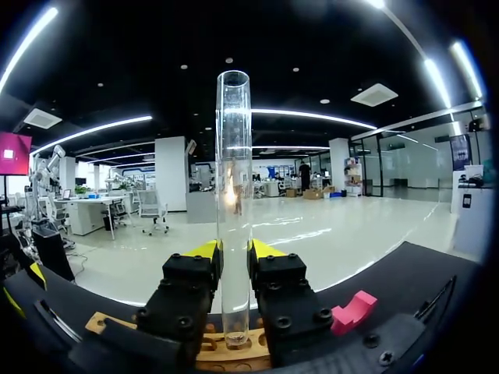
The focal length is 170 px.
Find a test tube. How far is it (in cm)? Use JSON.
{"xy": [232, 152], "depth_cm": 9.4}
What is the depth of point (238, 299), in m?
0.089
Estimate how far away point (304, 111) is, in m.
3.780
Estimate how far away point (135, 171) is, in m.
5.295
